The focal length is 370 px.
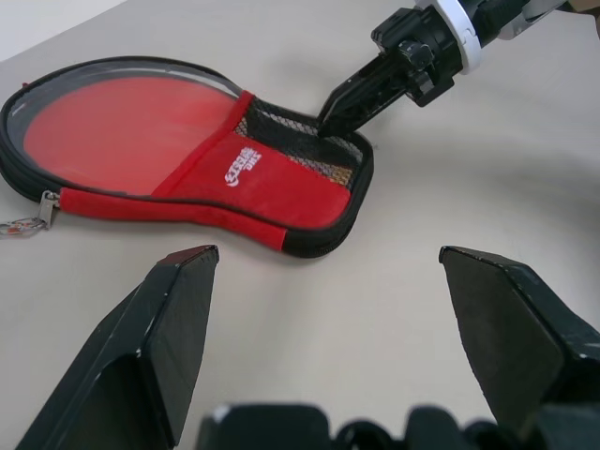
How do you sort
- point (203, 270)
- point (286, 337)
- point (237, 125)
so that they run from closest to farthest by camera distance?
point (203, 270) → point (286, 337) → point (237, 125)

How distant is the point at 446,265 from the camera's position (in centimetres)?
10.3

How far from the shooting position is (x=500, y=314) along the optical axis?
75 mm

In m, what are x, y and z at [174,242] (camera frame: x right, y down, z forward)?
(-0.076, 0.010, 0.223)

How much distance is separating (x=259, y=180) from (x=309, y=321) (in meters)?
0.10

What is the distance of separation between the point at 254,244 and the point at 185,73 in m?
0.20

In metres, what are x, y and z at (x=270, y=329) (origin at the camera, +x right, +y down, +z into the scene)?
(-0.016, 0.054, 0.192)

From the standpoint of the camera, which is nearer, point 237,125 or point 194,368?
point 194,368

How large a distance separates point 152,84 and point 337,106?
0.17 meters

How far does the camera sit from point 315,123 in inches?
11.73

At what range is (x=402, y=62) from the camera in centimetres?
23.9

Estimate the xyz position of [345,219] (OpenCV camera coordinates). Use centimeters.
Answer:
(2.9, -0.4, 23.6)

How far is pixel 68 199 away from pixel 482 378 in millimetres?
235

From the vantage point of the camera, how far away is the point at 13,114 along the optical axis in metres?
0.27

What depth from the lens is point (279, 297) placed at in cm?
20.6

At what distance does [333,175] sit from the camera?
0.26m

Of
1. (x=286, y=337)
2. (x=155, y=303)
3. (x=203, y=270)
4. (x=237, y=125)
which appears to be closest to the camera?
(x=155, y=303)

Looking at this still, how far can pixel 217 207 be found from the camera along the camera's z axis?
227mm

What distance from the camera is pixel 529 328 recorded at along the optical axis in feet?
0.22

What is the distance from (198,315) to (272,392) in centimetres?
10.4

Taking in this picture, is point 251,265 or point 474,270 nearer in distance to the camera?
point 474,270

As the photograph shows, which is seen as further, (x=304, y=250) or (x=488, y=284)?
(x=304, y=250)

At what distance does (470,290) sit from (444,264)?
0.02 meters
